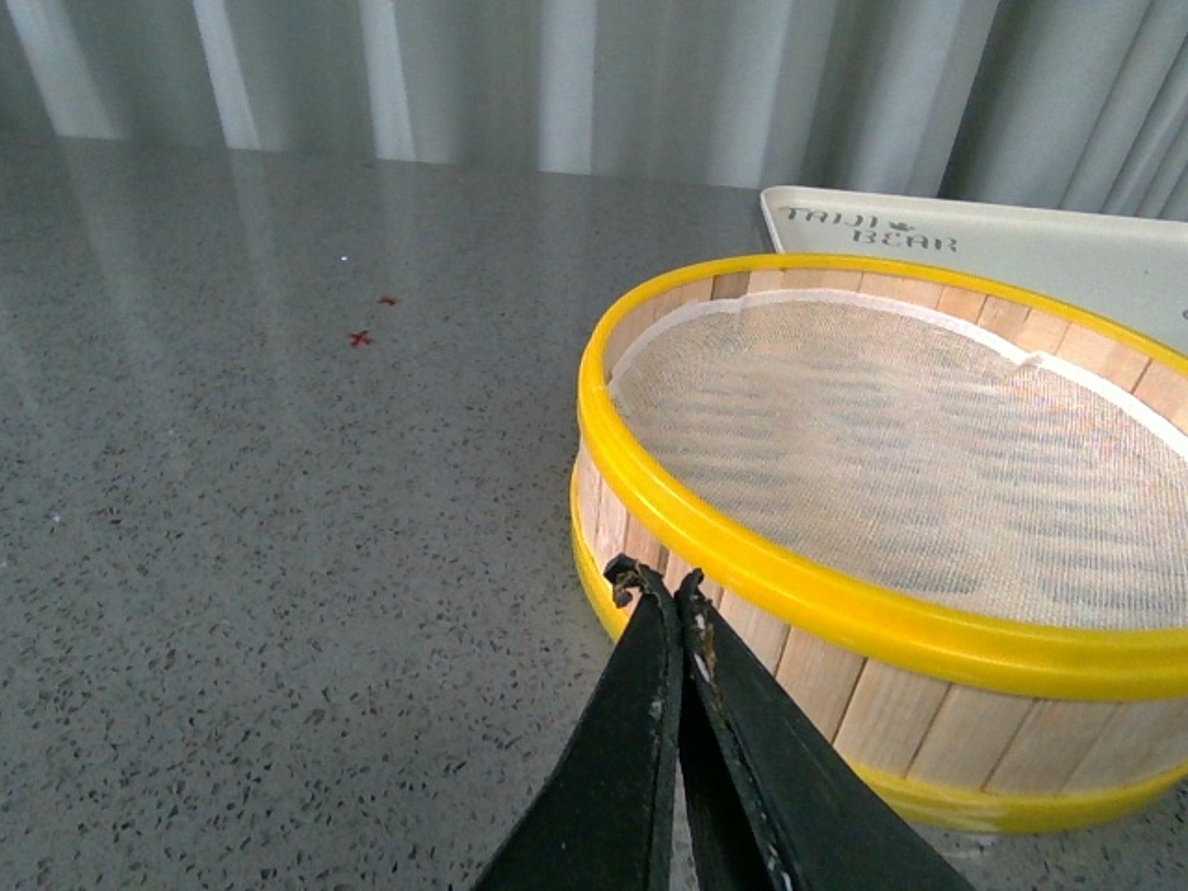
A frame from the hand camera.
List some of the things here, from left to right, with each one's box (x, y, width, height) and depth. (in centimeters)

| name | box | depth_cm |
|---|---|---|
| gray curtain | [0, 0, 1188, 221] | 58.9 |
| yellow-rimmed wooden drum | [572, 254, 616, 578] | 23.9 |

